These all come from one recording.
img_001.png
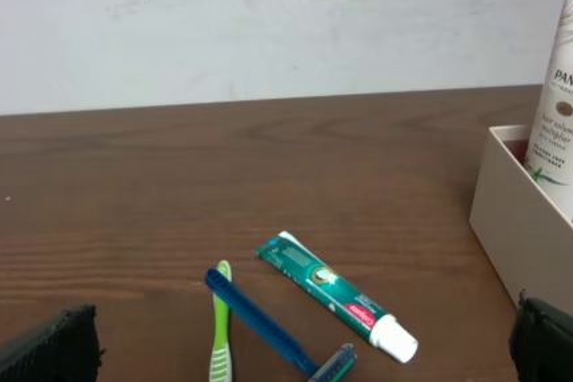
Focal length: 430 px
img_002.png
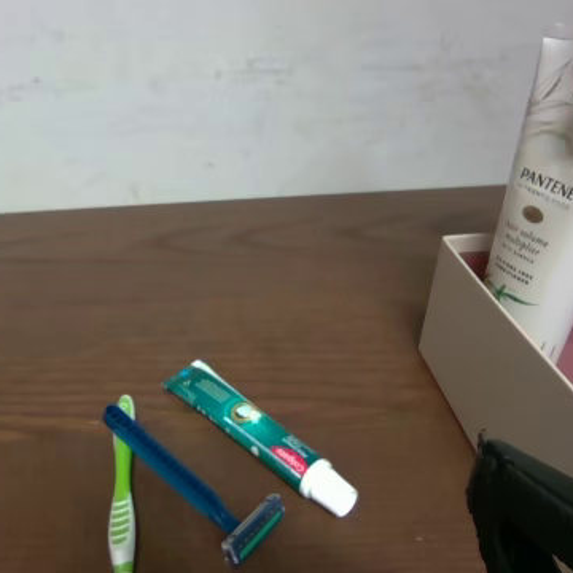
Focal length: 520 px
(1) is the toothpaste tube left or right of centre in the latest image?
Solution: Left
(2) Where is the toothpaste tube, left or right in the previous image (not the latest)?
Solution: Right
